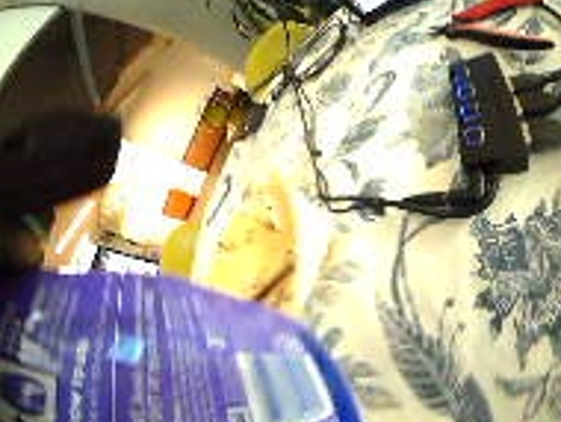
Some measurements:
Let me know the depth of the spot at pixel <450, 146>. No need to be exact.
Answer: 12 cm
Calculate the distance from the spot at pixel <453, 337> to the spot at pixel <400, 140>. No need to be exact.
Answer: 14 cm
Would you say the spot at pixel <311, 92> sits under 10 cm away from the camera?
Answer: No
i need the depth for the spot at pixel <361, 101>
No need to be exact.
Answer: 20 cm
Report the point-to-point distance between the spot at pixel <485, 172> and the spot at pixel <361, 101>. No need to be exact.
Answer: 14 cm
